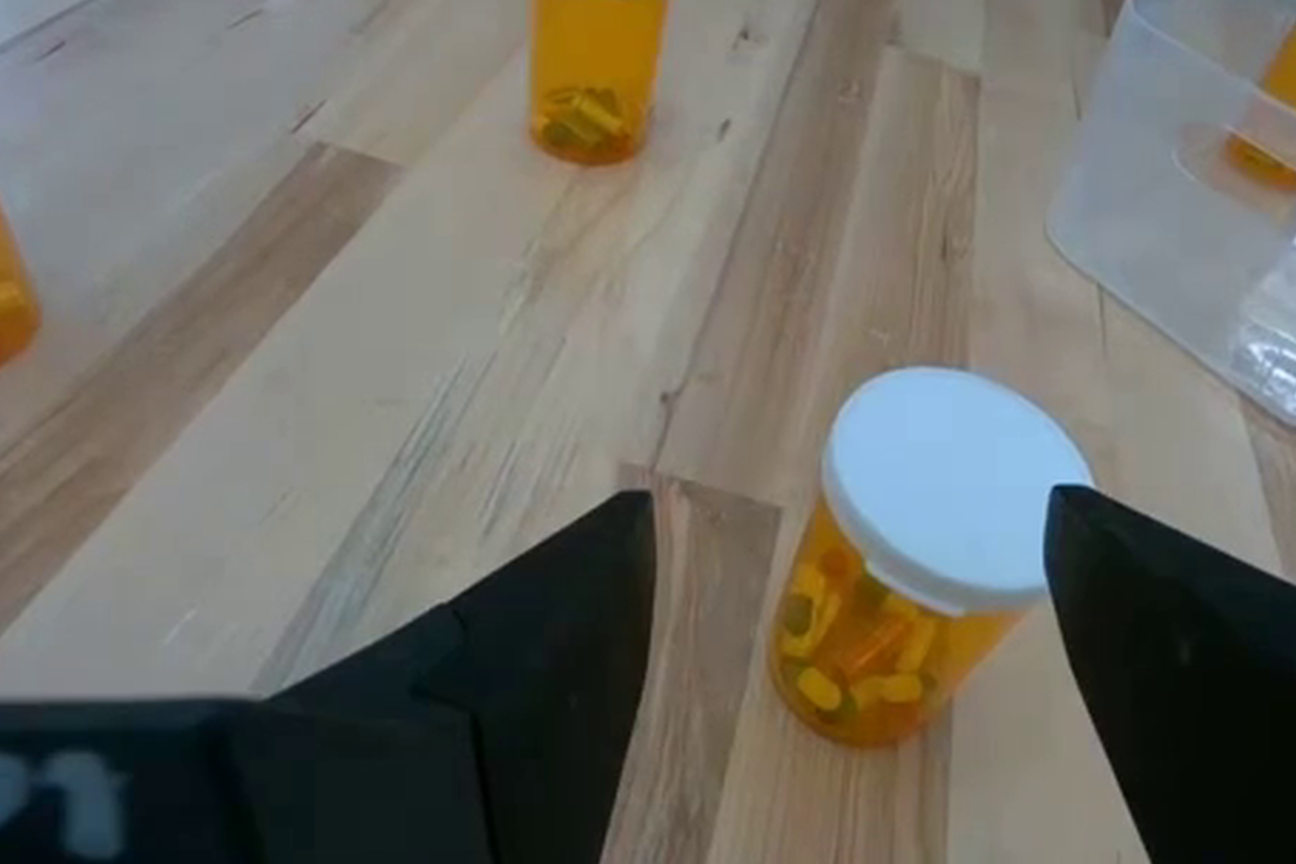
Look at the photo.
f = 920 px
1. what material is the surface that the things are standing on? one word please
wood
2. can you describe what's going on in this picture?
a black two-fingered gripper is positioned around an orange see-through container with a white lid and pills inside. more orange containers are spread around on a striped wooden surface. there's also a clear plastic bin over at the upper right, with another orange item in it.
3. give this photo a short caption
gripper reaching for a pill bottle
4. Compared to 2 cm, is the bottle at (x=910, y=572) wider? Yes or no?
yes
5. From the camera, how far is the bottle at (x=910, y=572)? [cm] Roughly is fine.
approximately 14 cm
